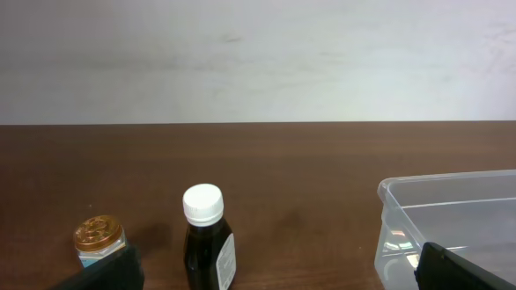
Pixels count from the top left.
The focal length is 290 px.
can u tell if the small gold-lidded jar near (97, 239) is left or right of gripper left
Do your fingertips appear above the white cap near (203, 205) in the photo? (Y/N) N
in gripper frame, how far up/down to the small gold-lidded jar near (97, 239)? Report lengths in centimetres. down: 10.5 centimetres
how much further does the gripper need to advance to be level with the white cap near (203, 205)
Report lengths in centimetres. around 10.3 centimetres
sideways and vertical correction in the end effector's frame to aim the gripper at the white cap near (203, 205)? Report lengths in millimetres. left: 57 millimetres; down: 51 millimetres
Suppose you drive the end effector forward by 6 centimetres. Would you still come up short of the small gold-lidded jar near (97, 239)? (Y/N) Y
